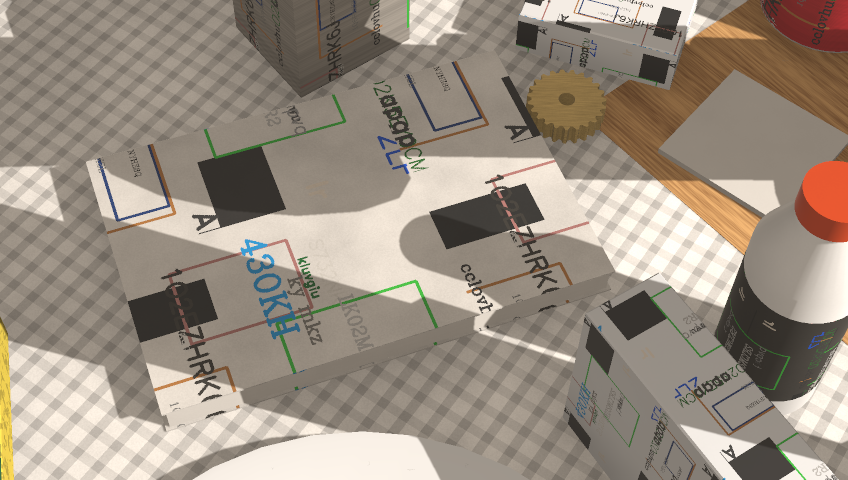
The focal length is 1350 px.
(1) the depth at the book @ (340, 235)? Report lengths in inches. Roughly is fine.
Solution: 26
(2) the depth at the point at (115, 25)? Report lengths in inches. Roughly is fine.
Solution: 30
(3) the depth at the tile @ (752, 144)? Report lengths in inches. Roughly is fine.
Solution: 28
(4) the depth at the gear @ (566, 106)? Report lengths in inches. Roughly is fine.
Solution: 28
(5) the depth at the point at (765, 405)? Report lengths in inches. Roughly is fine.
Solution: 21
